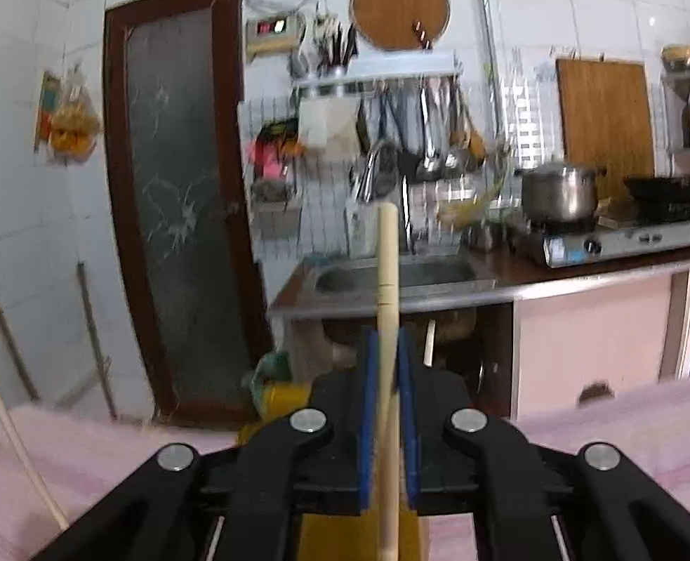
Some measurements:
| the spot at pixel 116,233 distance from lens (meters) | 1.67 |
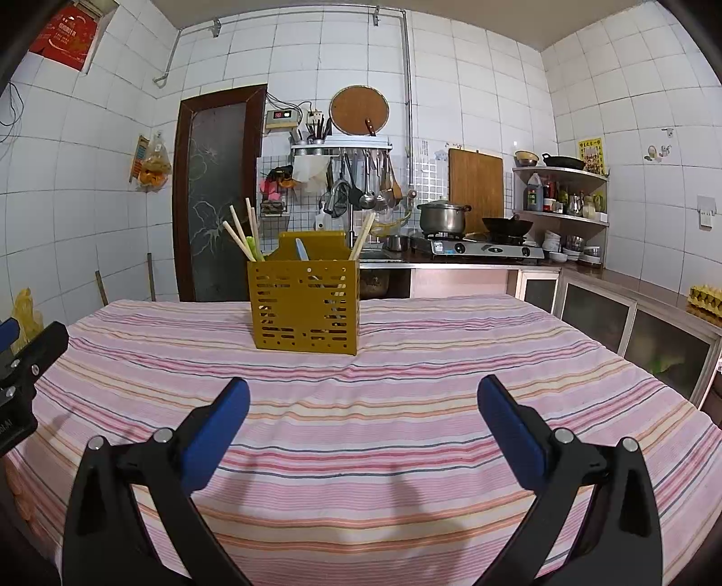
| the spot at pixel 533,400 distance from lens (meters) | 0.24 |
